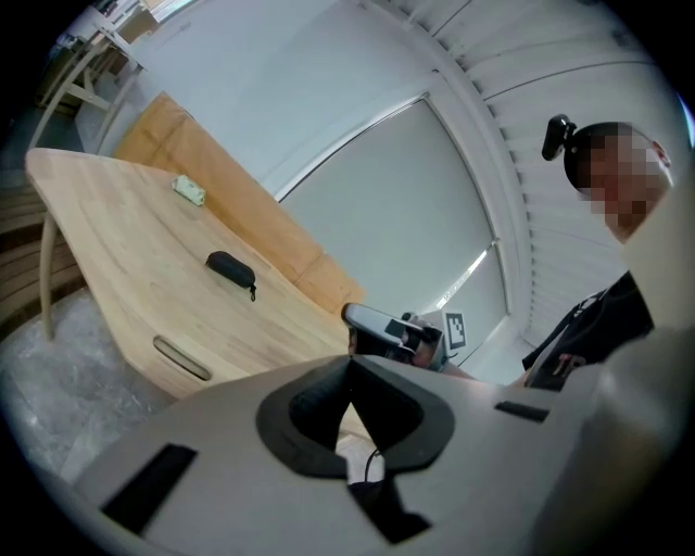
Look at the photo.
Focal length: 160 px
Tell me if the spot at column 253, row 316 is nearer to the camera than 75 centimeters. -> yes
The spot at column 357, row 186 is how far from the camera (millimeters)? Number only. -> 1040
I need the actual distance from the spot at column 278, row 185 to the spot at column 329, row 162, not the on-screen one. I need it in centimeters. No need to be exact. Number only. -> 41
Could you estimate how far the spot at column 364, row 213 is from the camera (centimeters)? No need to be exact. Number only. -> 111
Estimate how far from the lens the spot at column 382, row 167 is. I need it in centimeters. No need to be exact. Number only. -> 104
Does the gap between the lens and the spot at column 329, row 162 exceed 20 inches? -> yes
